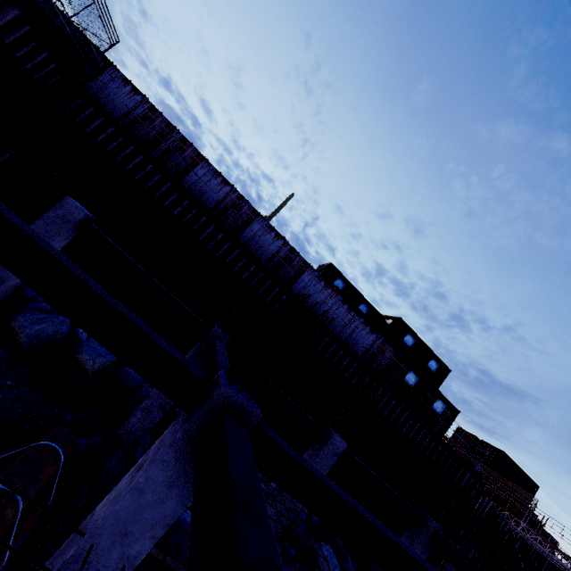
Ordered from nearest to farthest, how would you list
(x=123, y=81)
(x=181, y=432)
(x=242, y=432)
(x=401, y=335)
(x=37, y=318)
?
(x=242, y=432) < (x=181, y=432) < (x=37, y=318) < (x=123, y=81) < (x=401, y=335)

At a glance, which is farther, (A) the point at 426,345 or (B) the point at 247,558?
(A) the point at 426,345

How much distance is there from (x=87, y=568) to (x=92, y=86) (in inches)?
709

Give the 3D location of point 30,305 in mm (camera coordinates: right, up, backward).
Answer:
(-7542, -594, -8453)

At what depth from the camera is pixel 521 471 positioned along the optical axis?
94.4ft

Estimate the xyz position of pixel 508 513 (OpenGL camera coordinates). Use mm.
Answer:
(15143, -15507, -19422)

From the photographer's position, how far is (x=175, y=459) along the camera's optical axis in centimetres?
307

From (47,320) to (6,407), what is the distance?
221 cm

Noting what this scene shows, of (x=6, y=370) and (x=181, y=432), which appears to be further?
(x=6, y=370)

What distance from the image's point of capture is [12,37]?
28.3ft

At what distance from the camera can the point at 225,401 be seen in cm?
322

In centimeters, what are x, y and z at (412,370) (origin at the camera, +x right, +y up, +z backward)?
(801, -537, -1798)

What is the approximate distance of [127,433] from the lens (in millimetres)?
7441

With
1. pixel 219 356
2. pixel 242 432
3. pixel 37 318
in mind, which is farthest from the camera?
pixel 37 318

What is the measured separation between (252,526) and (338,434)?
8898mm

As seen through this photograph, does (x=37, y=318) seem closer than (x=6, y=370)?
No

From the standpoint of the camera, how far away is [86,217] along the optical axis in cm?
745

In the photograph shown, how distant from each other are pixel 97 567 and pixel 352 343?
1529 cm

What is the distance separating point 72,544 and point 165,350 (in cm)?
222

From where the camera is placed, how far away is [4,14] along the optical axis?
26.6ft

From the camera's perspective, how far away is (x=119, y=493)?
309 centimetres

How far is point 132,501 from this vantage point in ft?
9.72

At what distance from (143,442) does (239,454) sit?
7.59 meters
